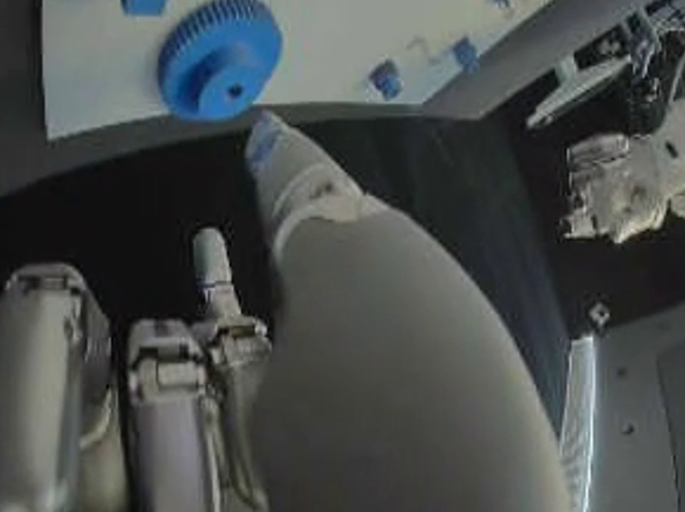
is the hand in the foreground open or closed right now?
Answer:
Open, holding nothing visible
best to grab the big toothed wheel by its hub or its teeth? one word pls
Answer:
Hub
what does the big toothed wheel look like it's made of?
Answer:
It looks like it's made of plastic.
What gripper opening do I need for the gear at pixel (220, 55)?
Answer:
5.7 centimetres
